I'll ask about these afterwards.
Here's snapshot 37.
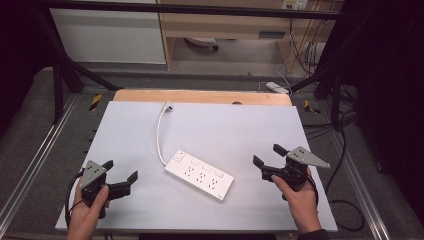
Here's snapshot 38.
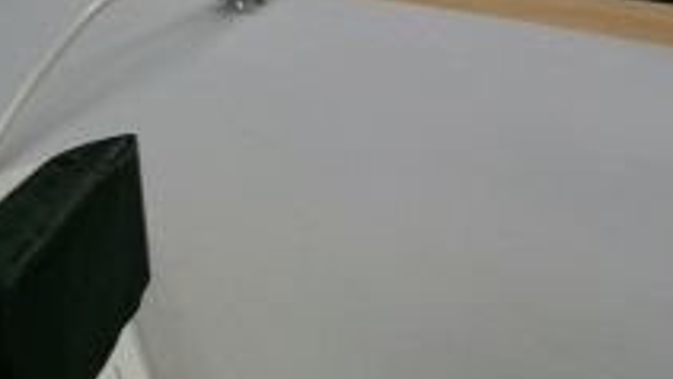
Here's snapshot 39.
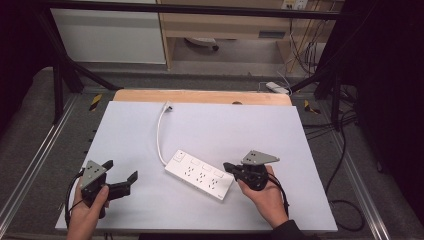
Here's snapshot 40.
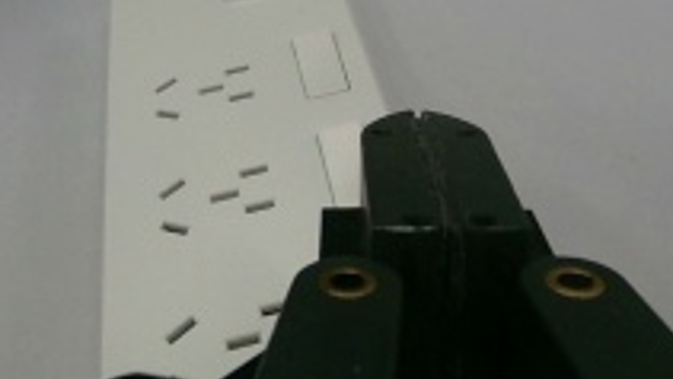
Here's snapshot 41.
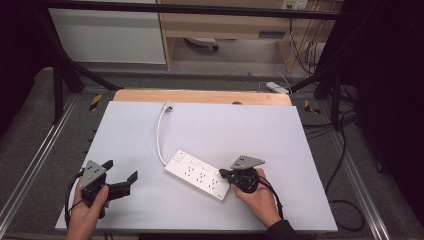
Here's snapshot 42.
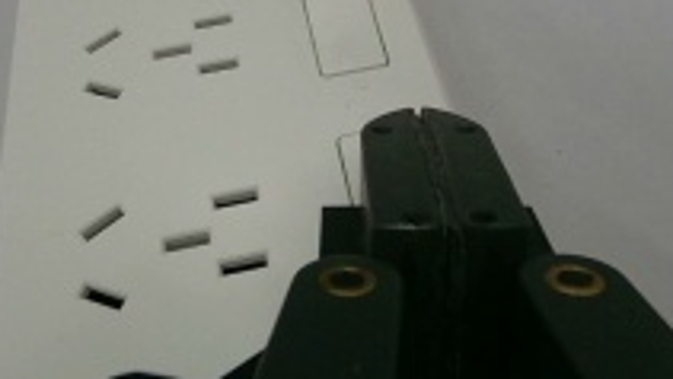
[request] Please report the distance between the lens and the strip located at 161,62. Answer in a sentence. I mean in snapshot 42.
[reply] It's roughly 138 millimetres from the lens.
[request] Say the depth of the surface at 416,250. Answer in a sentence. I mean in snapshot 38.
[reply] The camera is 298 millimetres from the surface at 416,250.
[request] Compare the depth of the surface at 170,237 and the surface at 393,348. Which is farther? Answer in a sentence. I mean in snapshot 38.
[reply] The surface at 170,237 is more distant.
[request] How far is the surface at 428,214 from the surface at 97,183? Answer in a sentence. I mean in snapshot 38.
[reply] It's about 239 millimetres.
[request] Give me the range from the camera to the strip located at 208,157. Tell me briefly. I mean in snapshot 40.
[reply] 199 millimetres from the camera.
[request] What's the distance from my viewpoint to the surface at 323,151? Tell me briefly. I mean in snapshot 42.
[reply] Close to 124 millimetres.
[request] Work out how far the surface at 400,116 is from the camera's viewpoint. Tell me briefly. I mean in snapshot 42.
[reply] 118 millimetres.
